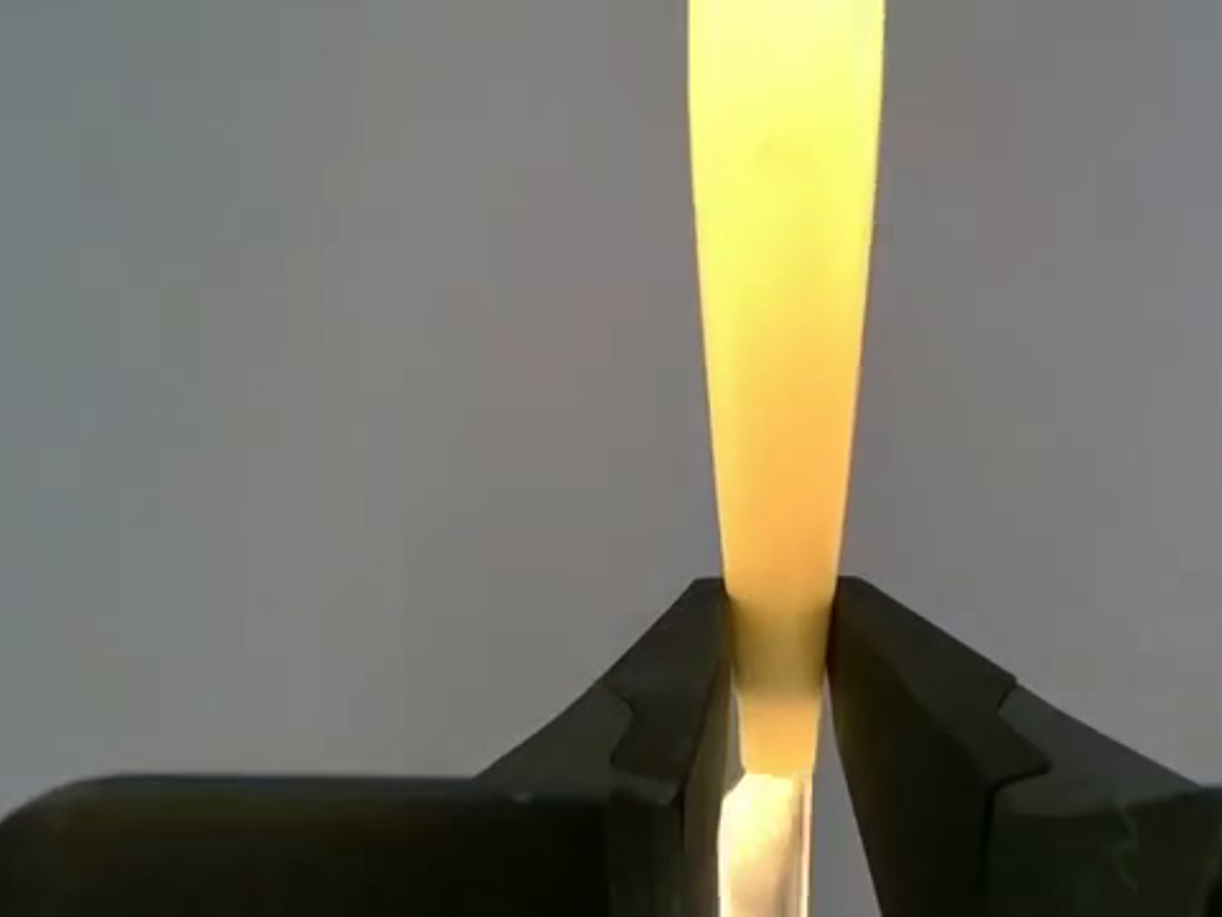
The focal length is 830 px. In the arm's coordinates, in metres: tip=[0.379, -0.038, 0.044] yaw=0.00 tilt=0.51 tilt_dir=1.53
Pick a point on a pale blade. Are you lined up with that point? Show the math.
Pale blade: pixel (782, 625)
Spot straight below the gripper: (773, 610)
Error right in the picture ≈ 0.000 m
Error up in the picture ≈ -0.002 m
Picture right, in the arm's axes = (cos(yaw), sin(yaw)) = (cos(0.00), sin(0.00)) = (1.000, 0.000)
Picture up, in the arm's axes = (-sin(yaw), cos(yaw)) = (0.000, 1.000)
Move = error right × picture right + error up × picture up = 0.000 × (1.000, 0.000) + (-0.002) × (0.000, 1.000) = (0.000, -0.002) m
Target = tip + move = (0.379, -0.038) + (0.000, -0.002) = (0.379, -0.040) m
Distance to move = √(0.000² + (-0.002)²) = 0.002 m
Lined up (within 0.02 m)? 0.002 < 0.02, so yes
